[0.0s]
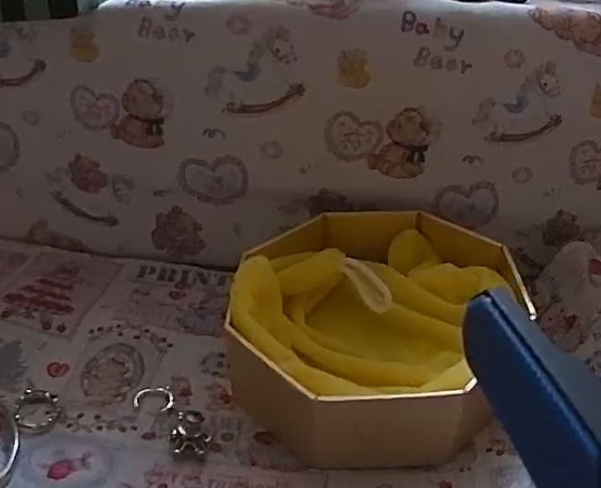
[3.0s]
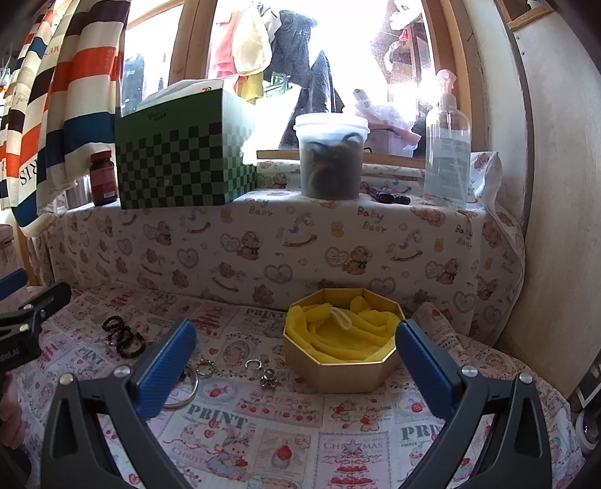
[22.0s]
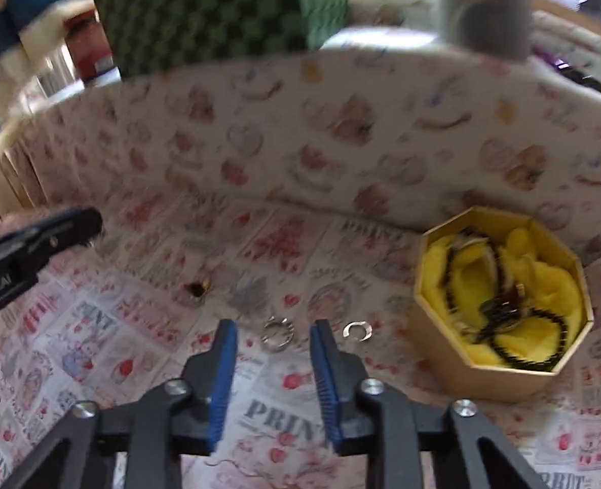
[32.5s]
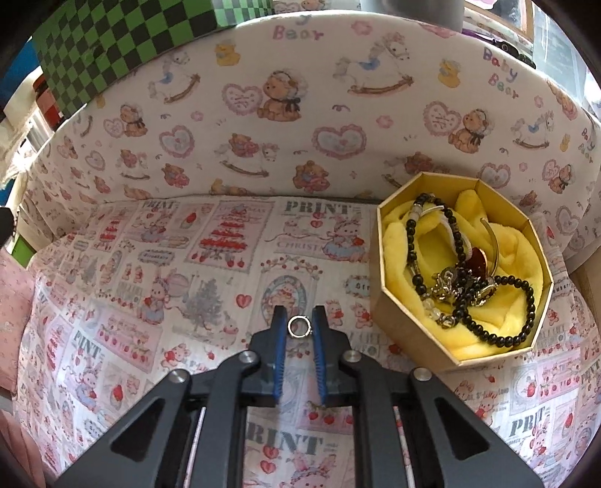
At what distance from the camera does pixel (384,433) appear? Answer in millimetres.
About 43 mm from the camera.
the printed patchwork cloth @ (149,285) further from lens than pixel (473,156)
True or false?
True
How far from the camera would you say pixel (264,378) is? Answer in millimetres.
Close to 71 mm.
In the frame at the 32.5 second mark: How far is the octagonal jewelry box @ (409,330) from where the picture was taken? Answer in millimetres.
About 93 mm.
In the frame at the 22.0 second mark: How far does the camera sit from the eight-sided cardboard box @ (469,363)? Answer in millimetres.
It's roughly 124 mm from the lens.
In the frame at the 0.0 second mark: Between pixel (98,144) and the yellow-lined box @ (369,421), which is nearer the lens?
The yellow-lined box @ (369,421) is closest.
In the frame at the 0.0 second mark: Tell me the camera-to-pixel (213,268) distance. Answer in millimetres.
327 mm, roughly.
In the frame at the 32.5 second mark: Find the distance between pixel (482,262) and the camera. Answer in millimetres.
Around 106 mm.
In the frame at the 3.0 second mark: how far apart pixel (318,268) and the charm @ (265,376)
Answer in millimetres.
~143 mm
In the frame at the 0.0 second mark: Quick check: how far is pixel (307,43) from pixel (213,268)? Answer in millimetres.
141 mm or so.
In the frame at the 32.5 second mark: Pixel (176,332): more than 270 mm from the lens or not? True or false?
False
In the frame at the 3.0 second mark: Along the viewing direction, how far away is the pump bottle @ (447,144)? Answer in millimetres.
Depth: 264 mm.
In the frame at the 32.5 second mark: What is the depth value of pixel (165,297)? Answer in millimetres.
It's about 148 mm away.
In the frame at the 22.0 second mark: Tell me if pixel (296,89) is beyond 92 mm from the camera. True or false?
True
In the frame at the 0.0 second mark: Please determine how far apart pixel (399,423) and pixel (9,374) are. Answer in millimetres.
Best guess: 168 mm.
